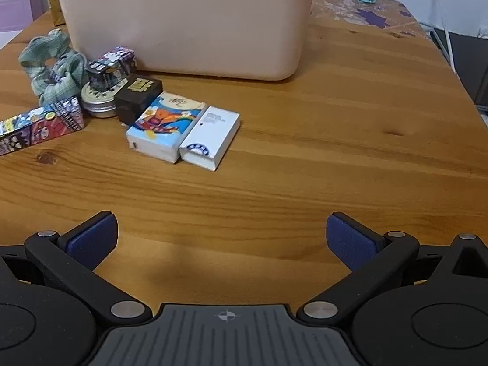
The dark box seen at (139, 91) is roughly 2 inches across.
